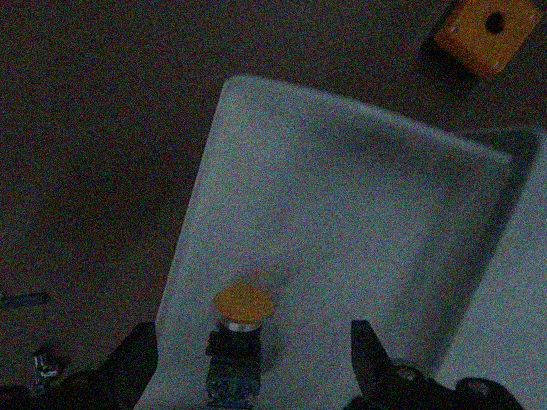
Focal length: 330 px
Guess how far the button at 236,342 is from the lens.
approx. 22.7 cm
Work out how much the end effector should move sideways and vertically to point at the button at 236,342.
left 1.6 cm / down 4.2 cm
